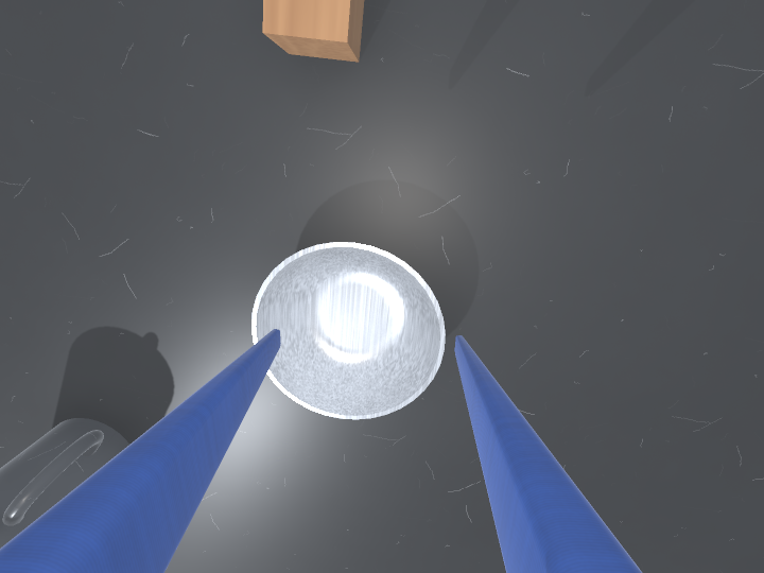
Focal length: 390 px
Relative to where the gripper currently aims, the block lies 2.8 centimetres left and 12.6 centimetres up.
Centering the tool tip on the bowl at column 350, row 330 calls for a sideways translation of 2.1 centimetres left.
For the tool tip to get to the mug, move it 22.2 centimetres left, 15.2 centimetres down and 6.7 centimetres forward.
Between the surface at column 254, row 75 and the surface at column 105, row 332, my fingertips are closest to the surface at column 254, row 75.
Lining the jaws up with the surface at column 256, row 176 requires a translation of 7.9 centimetres left and 5.5 centimetres up.
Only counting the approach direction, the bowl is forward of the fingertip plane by 10.8 centimetres.
